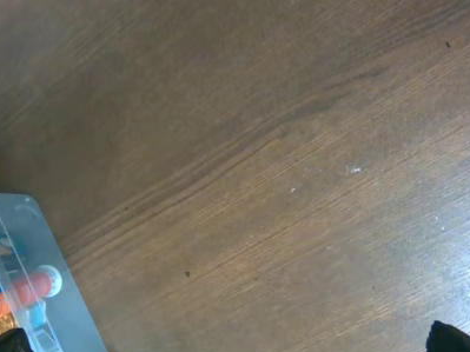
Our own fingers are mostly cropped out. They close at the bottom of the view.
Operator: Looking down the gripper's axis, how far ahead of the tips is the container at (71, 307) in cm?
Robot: 23.3
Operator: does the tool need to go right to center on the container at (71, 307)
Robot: no
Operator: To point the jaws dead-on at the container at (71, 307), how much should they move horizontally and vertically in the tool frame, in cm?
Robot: 14.5 to the left; 17.5 down
